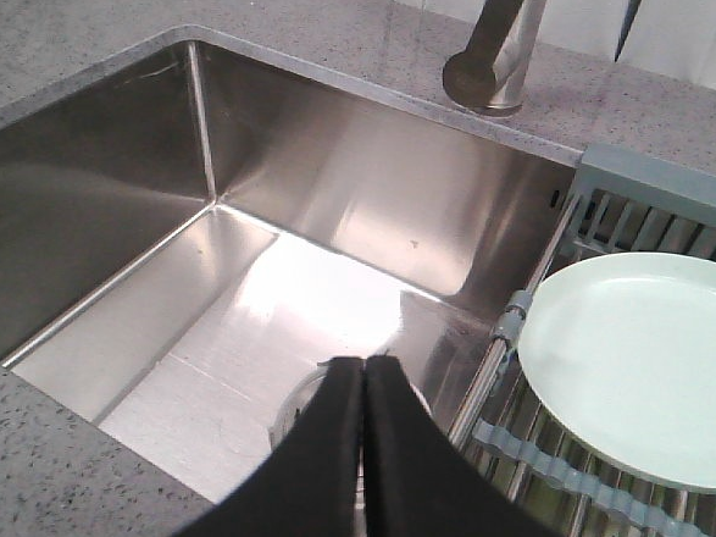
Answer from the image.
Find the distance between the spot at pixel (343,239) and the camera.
63 centimetres
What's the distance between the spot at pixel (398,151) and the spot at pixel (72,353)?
34 centimetres
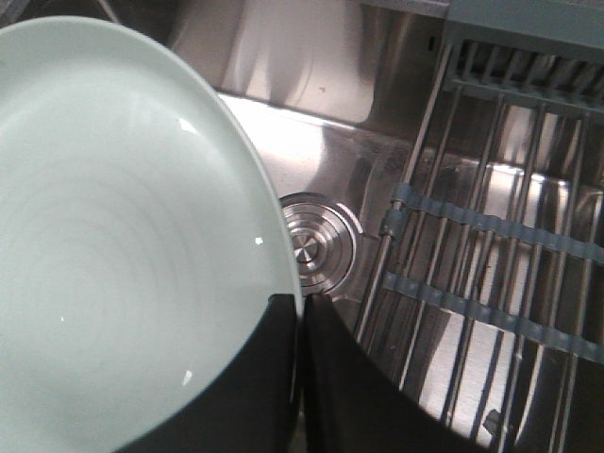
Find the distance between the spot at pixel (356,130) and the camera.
57 centimetres
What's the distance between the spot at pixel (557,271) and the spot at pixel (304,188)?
29 centimetres
